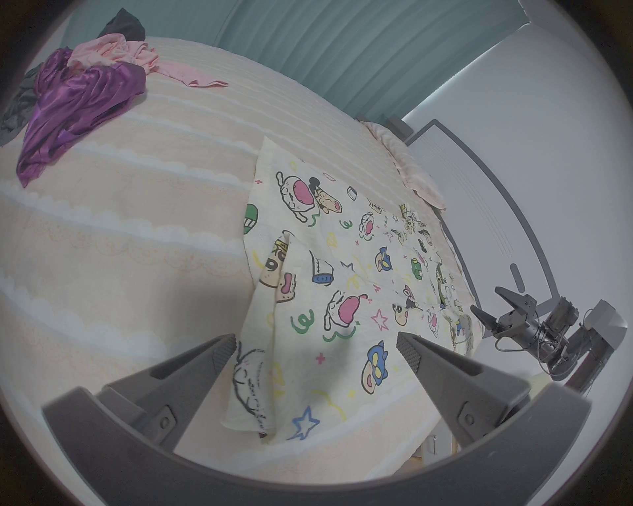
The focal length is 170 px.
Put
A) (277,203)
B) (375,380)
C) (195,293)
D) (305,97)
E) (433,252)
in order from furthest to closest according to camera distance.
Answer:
(305,97)
(433,252)
(277,203)
(375,380)
(195,293)

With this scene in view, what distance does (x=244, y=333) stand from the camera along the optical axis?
89 mm

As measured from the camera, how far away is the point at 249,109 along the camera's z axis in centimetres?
25.1

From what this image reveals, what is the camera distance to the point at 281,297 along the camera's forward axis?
0.347 ft

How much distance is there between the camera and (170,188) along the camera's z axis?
0.12m

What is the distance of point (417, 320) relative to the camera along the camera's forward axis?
0.709 ft

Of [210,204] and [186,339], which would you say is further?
[210,204]

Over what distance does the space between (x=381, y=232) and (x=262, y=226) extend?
0.21 meters

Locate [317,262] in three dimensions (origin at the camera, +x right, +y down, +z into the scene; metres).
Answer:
(0.002, 0.007, 0.130)

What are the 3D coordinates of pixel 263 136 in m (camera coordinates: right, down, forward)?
(-0.082, -0.184, 0.231)

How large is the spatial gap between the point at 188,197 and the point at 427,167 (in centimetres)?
139.6

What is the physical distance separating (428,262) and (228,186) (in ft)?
1.49

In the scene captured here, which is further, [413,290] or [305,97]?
[305,97]

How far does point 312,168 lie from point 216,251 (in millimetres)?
164

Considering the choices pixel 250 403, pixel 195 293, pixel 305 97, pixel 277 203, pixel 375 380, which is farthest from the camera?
pixel 305 97

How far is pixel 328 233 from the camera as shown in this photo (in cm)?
20.6

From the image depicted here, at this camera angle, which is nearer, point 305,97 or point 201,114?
point 201,114

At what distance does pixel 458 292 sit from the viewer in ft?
1.75

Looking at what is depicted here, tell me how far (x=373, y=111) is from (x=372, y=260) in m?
1.67

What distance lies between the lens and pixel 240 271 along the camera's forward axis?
0.408ft

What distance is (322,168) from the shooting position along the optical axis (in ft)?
0.93

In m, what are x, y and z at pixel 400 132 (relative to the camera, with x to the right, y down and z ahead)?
(0.714, -1.013, 1.155)

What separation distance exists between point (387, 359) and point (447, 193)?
1177 mm
